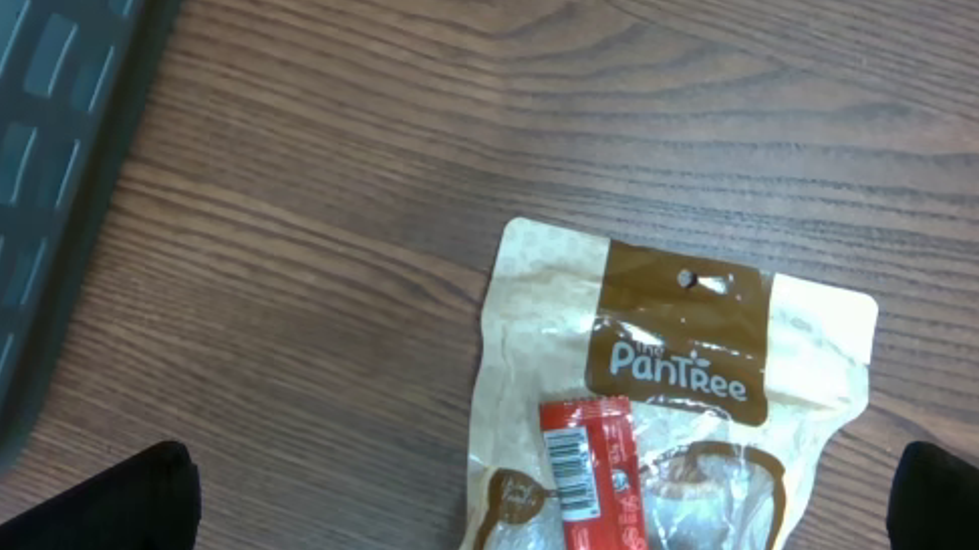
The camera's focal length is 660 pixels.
### Tell me the along-axis distance from the gripper's tips to the snack pouch.
~143 mm

### Would you say the snack pouch is left or right of the gripper?
Right

